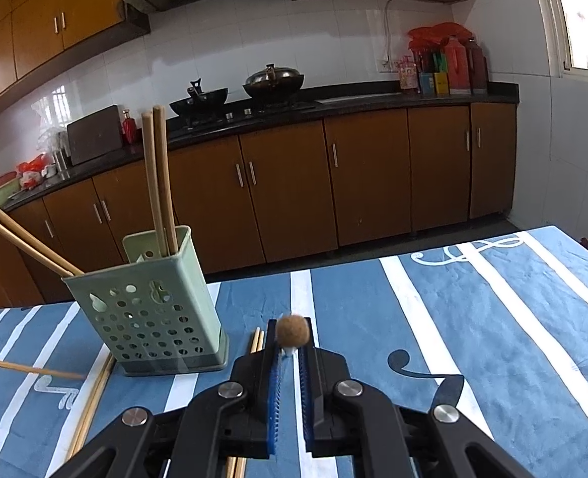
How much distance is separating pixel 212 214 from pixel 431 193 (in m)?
1.125

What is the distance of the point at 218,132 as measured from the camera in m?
1.294

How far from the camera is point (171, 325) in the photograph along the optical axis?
0.272 meters

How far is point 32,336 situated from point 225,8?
6.298 ft

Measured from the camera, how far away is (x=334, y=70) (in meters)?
1.726

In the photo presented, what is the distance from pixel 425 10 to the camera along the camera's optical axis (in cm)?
155.6

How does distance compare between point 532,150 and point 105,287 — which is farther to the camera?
point 532,150

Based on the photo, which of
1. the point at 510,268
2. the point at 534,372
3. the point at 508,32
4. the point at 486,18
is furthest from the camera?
the point at 486,18

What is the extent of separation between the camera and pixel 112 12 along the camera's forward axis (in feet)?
3.575

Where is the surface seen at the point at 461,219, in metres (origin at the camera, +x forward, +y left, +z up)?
(1.617, -0.972, 0.121)

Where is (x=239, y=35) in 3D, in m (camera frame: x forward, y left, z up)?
(1.572, 0.324, 1.234)

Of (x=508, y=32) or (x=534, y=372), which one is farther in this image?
(x=508, y=32)

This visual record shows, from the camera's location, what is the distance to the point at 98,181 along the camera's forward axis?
51.07 inches

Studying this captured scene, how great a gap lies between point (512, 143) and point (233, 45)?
5.730 ft

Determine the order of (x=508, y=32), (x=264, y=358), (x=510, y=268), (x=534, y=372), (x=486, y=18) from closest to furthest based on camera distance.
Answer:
(x=264, y=358)
(x=534, y=372)
(x=510, y=268)
(x=508, y=32)
(x=486, y=18)

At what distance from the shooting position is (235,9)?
1.492 m

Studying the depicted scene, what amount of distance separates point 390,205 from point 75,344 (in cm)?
147.6

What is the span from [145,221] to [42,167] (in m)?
1.138

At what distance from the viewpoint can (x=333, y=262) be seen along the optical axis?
5.271 feet

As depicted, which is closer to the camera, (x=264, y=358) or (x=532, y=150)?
(x=264, y=358)

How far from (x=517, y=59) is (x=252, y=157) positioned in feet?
5.176

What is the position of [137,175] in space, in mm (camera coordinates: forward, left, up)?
(1318, 735, 305)

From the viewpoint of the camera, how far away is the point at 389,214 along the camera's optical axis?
1562 millimetres
